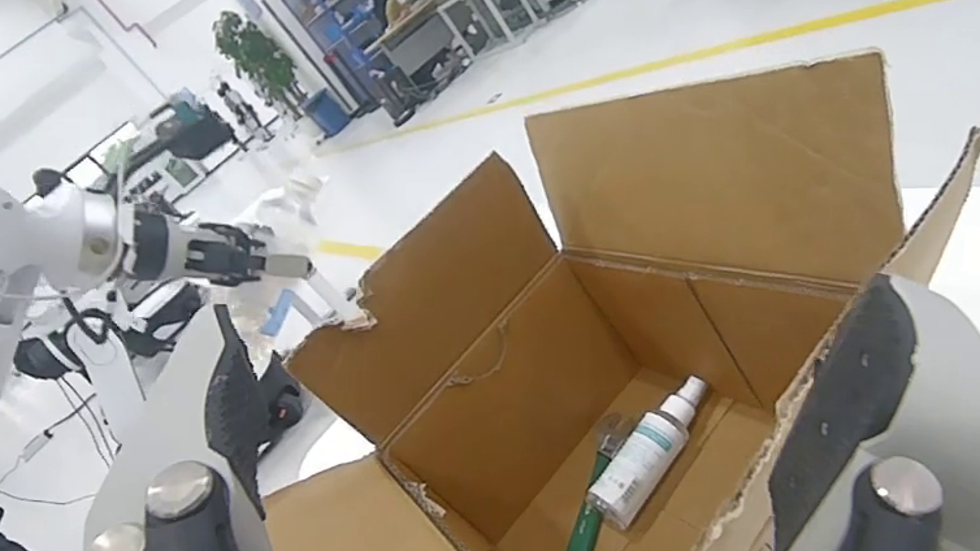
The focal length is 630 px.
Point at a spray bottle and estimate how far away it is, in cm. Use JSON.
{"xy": [659, 434], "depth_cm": 49.8}
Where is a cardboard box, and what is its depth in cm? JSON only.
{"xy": [723, 220], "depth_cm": 38.0}
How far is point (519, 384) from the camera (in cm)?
54.5
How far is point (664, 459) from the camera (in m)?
0.49
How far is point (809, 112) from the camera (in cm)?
29.8
